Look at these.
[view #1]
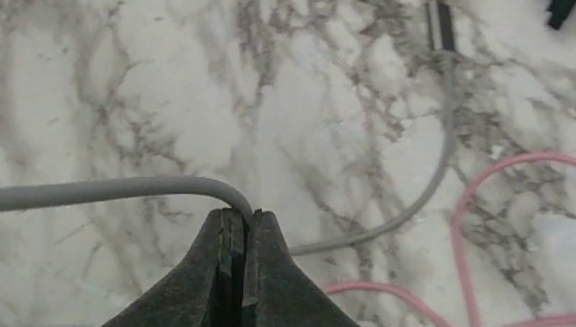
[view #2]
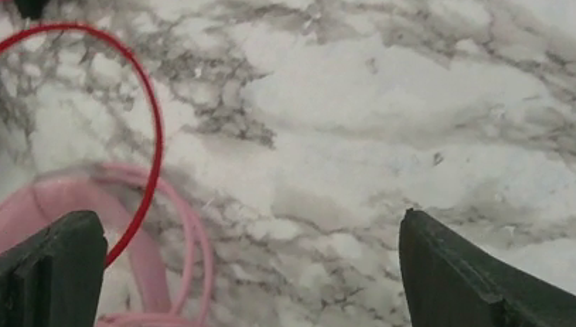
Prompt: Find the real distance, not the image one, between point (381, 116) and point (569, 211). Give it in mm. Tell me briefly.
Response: 120 millimeters

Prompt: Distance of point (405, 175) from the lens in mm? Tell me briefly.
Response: 366 millimeters or so.

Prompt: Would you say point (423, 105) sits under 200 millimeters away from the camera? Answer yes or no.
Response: No

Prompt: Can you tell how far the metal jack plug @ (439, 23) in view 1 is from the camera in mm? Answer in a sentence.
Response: That's 365 millimeters.

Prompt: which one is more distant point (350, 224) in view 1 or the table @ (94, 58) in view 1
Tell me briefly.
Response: The table @ (94, 58) in view 1, I'd say.

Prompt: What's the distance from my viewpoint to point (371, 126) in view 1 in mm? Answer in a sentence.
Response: It's about 372 millimeters away.

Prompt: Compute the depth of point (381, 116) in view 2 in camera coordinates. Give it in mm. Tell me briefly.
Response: 386 millimeters from the camera.

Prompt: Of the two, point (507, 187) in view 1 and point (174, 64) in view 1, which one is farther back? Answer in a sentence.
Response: That would be point (174, 64) in view 1.

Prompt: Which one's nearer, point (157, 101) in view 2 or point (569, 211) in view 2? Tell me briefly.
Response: point (569, 211) in view 2

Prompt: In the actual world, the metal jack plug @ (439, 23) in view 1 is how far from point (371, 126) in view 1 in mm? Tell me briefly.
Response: 73 millimeters or so.

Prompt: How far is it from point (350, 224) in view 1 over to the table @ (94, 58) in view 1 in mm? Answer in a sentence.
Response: It's about 220 millimeters.

